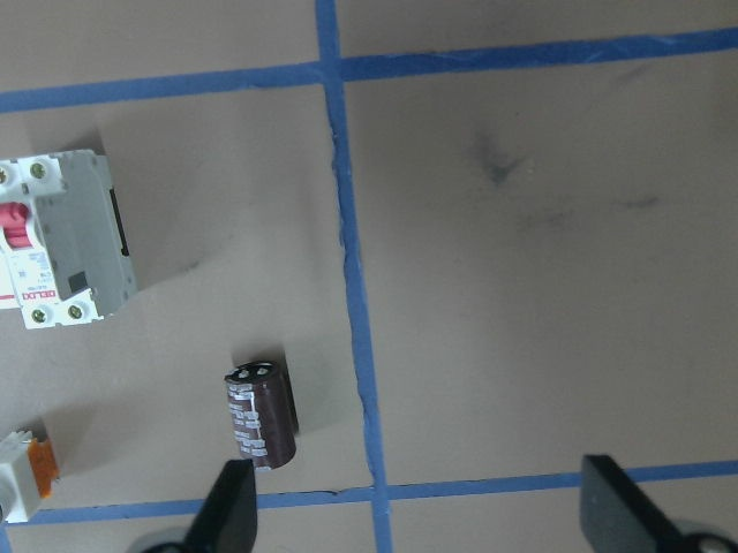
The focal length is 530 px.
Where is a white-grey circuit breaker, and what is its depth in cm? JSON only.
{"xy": [63, 242], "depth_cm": 22.8}
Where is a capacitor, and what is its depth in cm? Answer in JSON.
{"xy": [262, 413], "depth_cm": 27.4}
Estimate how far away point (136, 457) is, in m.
0.31
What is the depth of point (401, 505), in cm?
31.8
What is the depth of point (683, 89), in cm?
25.7
